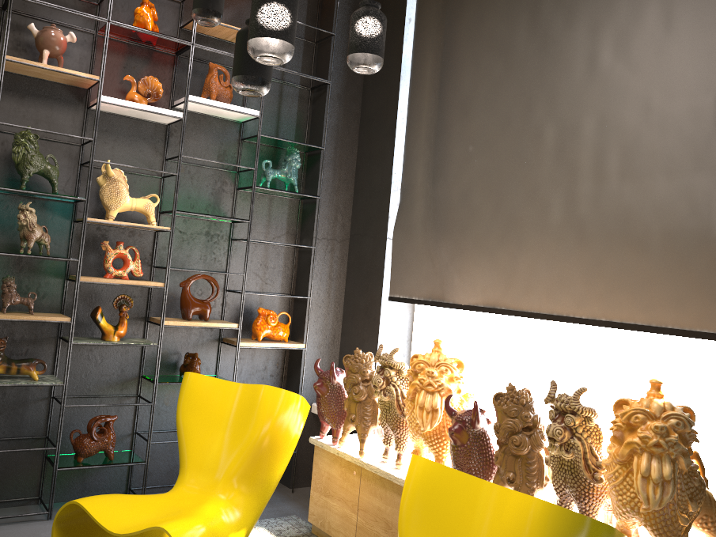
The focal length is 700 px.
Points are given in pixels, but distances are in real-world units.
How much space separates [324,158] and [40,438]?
8.05 ft

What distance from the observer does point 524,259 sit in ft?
11.8

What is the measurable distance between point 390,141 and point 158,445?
2438mm

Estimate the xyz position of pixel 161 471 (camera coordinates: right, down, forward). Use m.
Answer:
(-1.22, 1.26, 4.42)

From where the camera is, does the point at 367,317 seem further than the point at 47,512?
Yes

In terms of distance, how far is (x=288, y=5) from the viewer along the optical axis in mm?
1744

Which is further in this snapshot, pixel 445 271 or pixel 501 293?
pixel 445 271

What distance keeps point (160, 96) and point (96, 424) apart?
1939 mm

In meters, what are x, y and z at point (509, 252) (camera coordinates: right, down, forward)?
(0.80, -0.08, 3.67)

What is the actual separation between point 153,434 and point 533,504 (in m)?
3.08

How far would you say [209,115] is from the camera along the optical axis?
14.7 feet

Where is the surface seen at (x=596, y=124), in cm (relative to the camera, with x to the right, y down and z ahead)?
(113, -68, 330)

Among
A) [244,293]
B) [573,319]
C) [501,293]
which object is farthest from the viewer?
[244,293]

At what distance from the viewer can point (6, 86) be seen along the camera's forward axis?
12.5ft

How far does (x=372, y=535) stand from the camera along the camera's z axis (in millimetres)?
3463

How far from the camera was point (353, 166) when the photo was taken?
4.93m

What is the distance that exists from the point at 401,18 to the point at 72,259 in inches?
103

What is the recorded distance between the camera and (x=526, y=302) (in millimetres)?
3573

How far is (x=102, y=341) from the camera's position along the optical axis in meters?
3.98

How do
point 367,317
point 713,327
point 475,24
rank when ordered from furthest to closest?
point 367,317
point 475,24
point 713,327

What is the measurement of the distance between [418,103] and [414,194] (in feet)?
1.92

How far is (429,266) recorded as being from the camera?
4205 mm

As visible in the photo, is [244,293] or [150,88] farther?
[244,293]
